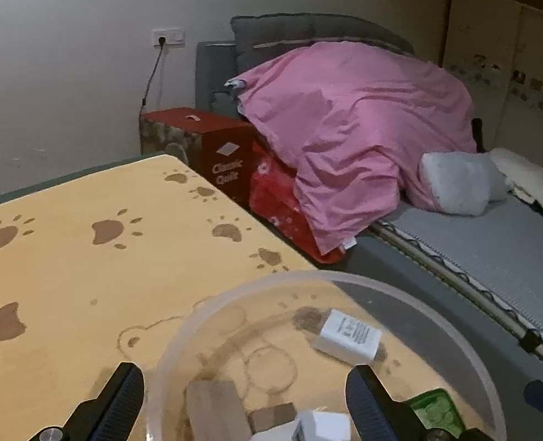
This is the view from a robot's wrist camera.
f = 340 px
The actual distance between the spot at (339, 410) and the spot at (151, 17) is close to 175cm.
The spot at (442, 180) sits 115cm from the camera.
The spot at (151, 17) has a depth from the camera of 137cm.
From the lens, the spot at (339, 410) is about 19cm away.
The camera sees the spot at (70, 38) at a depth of 118cm.
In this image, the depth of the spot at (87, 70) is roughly 130cm.
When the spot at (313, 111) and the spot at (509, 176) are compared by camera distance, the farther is the spot at (509, 176).
